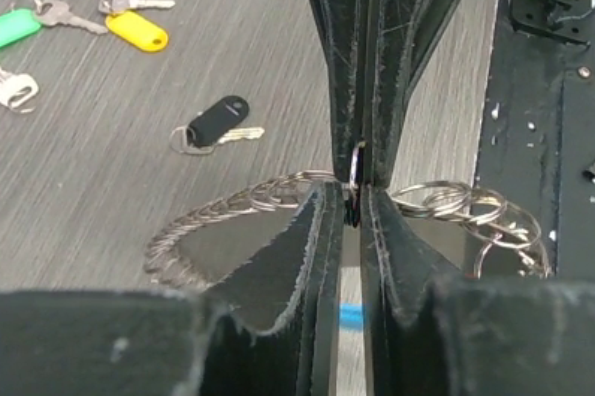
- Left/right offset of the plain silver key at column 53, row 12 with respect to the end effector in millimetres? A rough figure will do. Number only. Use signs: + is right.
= -213
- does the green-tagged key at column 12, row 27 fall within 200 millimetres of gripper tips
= No.
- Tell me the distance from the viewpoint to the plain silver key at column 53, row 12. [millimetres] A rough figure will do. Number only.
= 412
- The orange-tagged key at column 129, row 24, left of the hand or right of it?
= left
